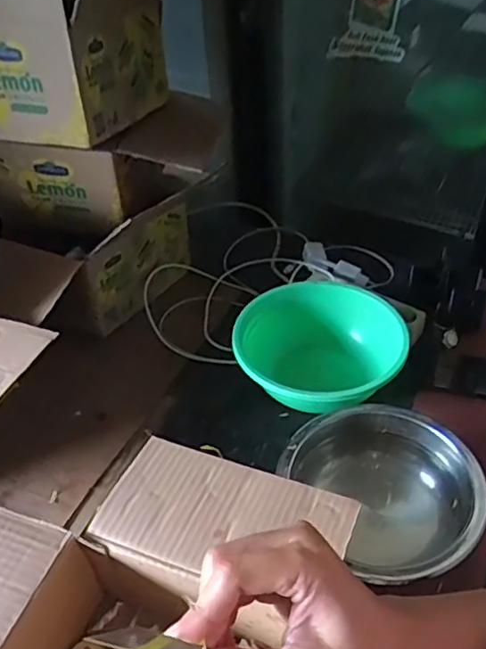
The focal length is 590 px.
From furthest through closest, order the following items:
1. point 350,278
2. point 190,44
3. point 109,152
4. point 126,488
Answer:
1. point 190,44
2. point 350,278
3. point 109,152
4. point 126,488

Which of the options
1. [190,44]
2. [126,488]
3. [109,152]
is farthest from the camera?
[190,44]

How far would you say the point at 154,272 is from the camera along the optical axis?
3.111 feet

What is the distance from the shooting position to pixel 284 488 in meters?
0.548

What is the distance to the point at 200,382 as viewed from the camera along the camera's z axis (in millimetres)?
847

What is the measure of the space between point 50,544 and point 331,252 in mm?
666

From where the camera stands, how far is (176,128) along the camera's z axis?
965mm

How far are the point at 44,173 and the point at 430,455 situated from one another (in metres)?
0.634

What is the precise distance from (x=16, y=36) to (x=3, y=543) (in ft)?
1.837

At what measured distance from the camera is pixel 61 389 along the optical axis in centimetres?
81.6

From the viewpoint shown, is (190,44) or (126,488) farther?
(190,44)

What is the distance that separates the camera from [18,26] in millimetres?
728

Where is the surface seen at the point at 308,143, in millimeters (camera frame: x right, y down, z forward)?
(133, -354, 1215)

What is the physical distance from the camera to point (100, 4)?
76.0 centimetres

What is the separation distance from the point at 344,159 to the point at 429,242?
0.933 feet

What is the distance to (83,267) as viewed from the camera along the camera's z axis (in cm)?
82.7

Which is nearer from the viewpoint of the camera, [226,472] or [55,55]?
[226,472]

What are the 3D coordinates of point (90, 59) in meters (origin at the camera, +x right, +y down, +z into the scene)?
(-0.173, -0.302, 0.744)

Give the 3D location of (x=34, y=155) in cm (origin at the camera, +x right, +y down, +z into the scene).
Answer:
(-27.4, -21.9, 84.5)

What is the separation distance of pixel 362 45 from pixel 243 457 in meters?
0.659

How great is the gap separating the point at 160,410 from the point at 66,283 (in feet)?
0.668

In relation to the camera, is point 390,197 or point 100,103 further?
point 390,197

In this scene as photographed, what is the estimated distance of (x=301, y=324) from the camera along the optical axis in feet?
2.825
